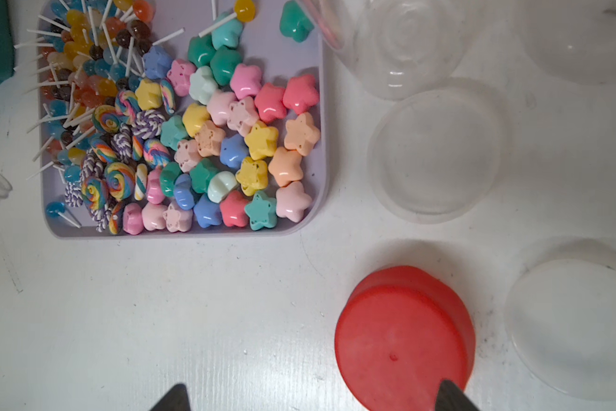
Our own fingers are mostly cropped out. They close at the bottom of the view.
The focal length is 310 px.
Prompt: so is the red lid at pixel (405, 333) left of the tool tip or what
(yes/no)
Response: No

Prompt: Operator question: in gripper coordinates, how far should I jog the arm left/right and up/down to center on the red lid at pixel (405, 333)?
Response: It's 0.047 meters to the right and 0.024 meters down.

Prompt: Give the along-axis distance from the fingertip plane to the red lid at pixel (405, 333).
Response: Close to 0.051 meters.

